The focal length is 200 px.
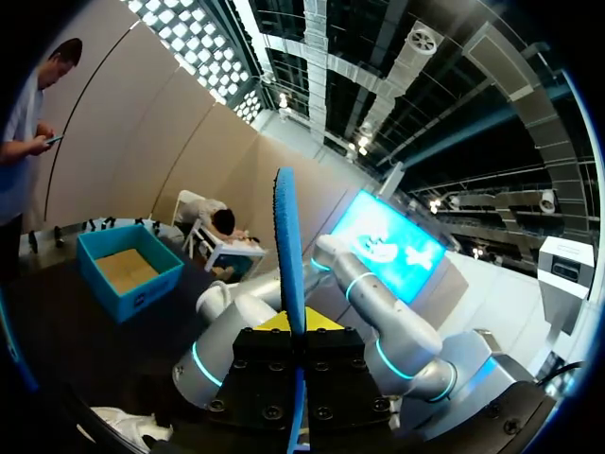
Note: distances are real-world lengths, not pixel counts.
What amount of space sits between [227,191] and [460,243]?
908.9 cm

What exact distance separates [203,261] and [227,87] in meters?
6.727

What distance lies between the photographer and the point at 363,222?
182.9 cm

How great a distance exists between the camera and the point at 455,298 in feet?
6.620

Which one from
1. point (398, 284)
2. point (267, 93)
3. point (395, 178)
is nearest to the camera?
point (398, 284)

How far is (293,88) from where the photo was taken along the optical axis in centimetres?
574.2

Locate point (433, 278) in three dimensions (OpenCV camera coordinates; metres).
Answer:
(1.601, 0.565, 1.991)

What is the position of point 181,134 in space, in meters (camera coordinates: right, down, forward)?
(-1.382, -1.117, 1.803)

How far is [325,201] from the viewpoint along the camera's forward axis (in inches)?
89.83

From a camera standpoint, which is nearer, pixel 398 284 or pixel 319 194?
pixel 398 284

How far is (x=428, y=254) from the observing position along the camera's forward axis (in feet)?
5.135

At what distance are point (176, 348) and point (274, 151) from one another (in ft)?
8.017

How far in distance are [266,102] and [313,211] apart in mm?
7685

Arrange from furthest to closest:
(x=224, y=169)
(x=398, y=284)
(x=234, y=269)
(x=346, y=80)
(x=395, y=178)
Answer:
(x=395, y=178) > (x=346, y=80) > (x=224, y=169) > (x=234, y=269) > (x=398, y=284)

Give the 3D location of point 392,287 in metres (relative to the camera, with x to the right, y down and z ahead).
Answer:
(0.859, 0.518, 1.687)

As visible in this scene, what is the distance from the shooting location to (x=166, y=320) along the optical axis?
0.554m

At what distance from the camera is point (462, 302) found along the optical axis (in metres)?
2.004

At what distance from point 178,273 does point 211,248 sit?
35.32 inches

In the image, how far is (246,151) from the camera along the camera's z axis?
256.9 centimetres

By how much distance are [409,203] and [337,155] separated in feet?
11.925

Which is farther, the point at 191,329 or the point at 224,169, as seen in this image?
the point at 224,169

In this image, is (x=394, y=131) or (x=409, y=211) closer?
(x=394, y=131)

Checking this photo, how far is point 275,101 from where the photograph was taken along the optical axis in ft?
24.176
